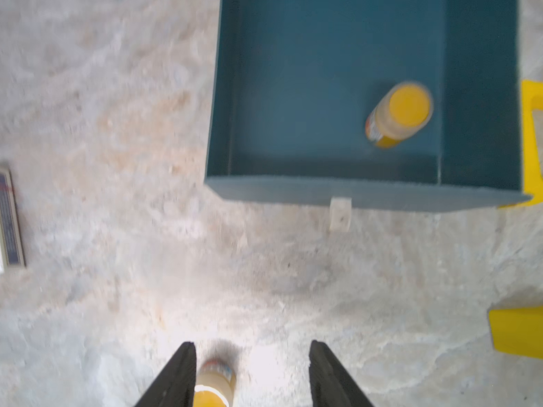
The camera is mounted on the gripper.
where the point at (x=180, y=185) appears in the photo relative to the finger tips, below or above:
above
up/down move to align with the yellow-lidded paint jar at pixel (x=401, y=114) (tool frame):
up: 8 cm
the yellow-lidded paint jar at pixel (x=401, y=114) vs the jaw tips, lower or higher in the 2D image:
higher
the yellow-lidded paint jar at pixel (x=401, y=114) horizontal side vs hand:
right
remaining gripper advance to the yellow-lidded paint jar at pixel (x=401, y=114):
11 cm
